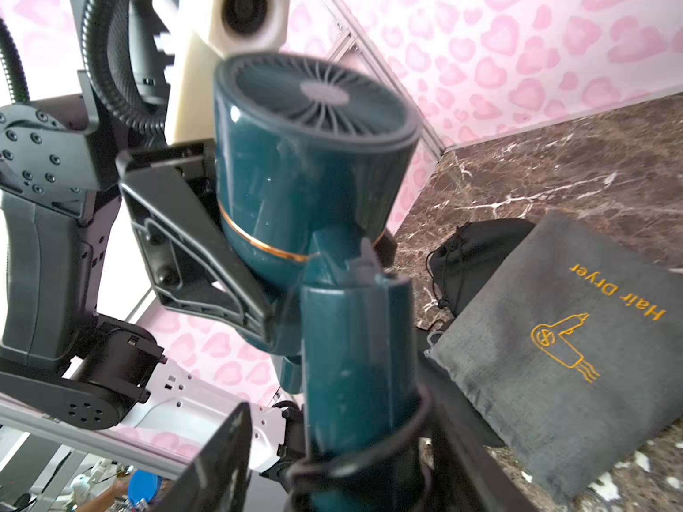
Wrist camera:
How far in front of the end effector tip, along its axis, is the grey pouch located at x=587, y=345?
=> 18.6 cm.
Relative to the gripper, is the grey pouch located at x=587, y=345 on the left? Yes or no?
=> No.
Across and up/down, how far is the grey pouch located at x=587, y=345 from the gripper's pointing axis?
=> 27.1 cm right, then 14.6 cm down.
